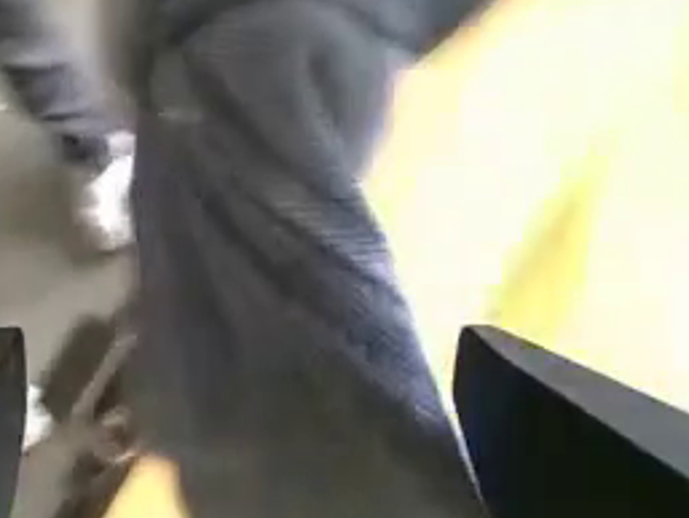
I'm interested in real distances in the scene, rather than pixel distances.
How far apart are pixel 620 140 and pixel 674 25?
72 millimetres

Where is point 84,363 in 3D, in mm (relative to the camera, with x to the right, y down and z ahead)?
(-101, 41, 329)

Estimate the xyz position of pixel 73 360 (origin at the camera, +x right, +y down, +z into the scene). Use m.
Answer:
(-0.106, 0.040, 0.331)

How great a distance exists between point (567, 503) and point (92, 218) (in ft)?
4.903

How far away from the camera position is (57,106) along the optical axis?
135.0cm

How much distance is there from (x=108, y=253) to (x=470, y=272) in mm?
1230

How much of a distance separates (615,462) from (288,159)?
4.6cm

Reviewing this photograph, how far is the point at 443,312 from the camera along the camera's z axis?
37.6cm

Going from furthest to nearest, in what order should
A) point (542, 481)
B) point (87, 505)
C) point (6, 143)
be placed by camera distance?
point (6, 143) → point (87, 505) → point (542, 481)

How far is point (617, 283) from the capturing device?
14.55 inches

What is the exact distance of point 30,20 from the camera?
113.5cm

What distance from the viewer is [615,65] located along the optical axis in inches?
16.83

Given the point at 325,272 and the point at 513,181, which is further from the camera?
the point at 513,181

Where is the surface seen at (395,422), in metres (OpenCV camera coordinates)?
(0.005, 0.019, 0.106)

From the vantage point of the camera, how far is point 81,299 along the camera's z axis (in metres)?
1.480

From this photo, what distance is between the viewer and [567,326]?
36.4 centimetres

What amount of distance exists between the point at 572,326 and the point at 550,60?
0.464 feet

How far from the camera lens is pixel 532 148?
41.2 cm

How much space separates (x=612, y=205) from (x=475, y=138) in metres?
0.068

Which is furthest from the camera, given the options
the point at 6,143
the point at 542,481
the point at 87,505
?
the point at 6,143

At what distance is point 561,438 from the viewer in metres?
0.089

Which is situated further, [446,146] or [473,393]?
[446,146]

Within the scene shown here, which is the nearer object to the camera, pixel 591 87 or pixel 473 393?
pixel 473 393
